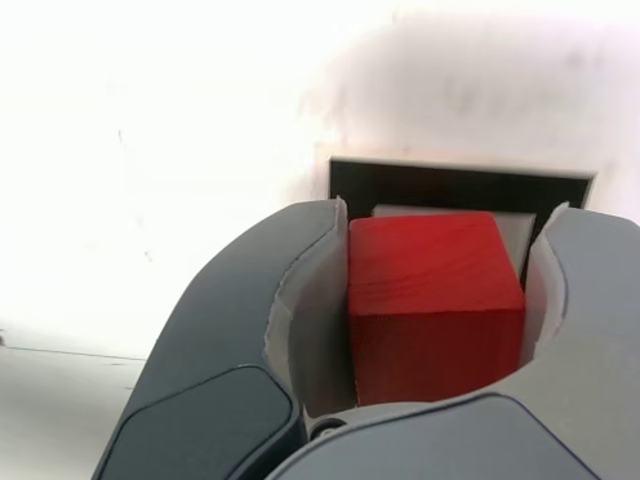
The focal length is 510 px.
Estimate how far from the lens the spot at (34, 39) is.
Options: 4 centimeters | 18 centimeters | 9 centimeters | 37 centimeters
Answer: 18 centimeters
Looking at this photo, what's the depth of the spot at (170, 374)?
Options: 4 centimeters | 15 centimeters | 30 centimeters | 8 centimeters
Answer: 8 centimeters
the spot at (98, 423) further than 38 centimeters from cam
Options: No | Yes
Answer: No
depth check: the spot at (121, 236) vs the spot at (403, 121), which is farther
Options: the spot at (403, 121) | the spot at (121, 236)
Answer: the spot at (121, 236)
